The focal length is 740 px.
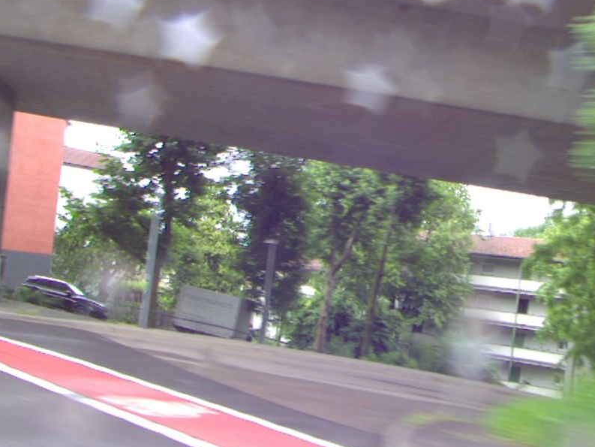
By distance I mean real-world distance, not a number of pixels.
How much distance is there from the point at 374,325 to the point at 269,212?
12134 mm

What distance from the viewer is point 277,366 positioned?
1776 cm

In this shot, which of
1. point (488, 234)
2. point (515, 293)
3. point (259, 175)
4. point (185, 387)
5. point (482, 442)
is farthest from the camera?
point (488, 234)

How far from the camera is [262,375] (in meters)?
15.3

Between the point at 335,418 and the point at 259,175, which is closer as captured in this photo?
the point at 335,418

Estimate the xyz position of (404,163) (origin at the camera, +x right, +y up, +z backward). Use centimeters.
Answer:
(407, 217, -2800)

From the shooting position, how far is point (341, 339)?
45.0 meters

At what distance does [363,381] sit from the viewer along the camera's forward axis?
18.4m

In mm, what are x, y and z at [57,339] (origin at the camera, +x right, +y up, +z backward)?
(-4747, -2222, -14867)

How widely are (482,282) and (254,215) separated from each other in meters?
29.6

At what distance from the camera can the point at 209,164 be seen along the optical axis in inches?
1432

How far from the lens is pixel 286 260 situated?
3517 cm

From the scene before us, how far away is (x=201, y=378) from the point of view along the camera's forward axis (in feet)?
42.1

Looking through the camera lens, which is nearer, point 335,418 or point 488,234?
point 335,418

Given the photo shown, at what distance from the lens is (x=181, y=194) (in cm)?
3778

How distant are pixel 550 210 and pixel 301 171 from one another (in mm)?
14581

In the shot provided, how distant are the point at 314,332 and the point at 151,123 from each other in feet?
74.2

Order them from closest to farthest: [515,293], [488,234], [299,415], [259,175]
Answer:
[299,415] → [259,175] → [515,293] → [488,234]

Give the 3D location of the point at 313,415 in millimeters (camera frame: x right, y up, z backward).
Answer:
(238, -2730, -10771)

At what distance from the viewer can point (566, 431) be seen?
27.7ft

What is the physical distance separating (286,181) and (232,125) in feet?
31.5

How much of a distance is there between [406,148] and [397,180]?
37.0 ft
